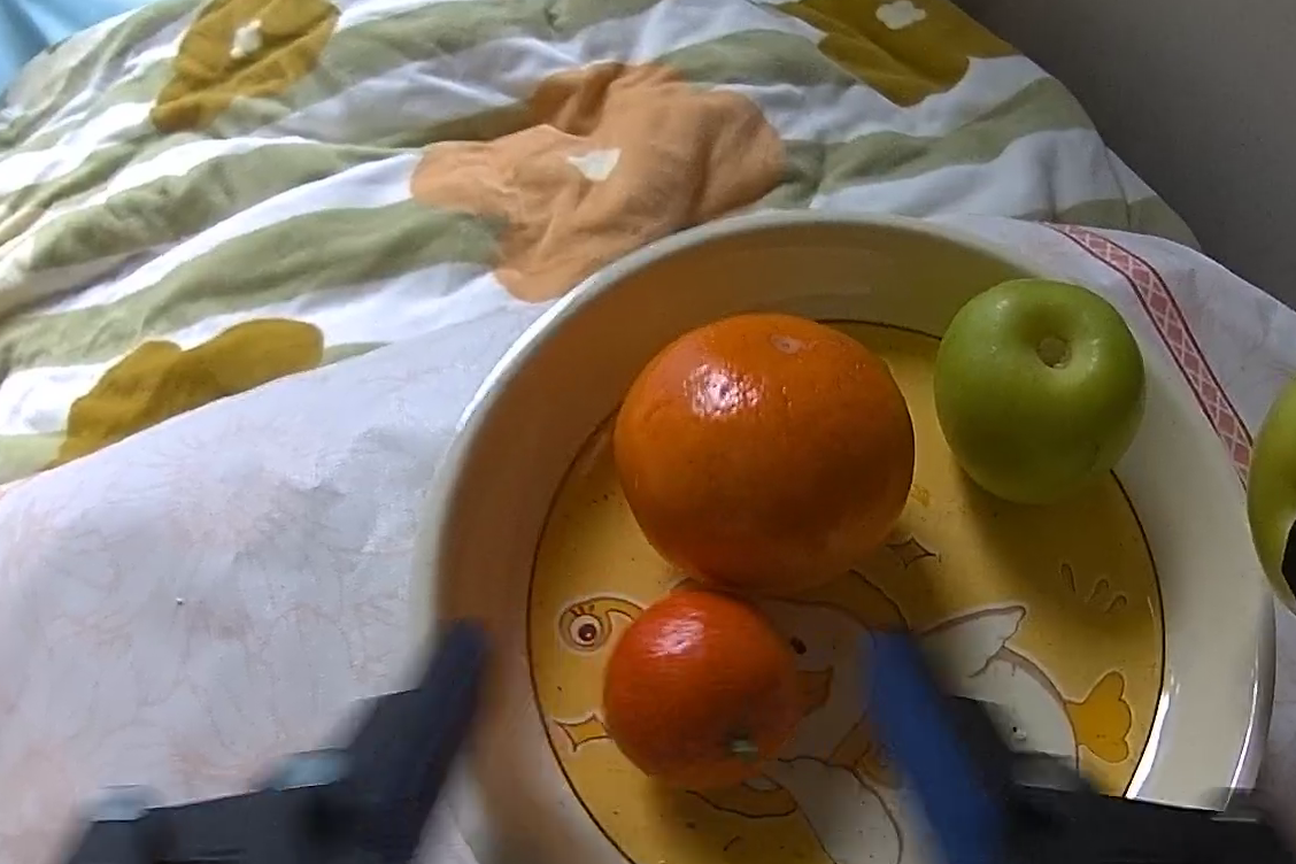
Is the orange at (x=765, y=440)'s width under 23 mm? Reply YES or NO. NO.
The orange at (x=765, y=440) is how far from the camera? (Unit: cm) Around 12.5 cm.
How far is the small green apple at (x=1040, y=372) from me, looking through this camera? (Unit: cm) Around 13.7 cm.
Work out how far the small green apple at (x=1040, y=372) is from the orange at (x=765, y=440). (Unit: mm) Around 65 mm.
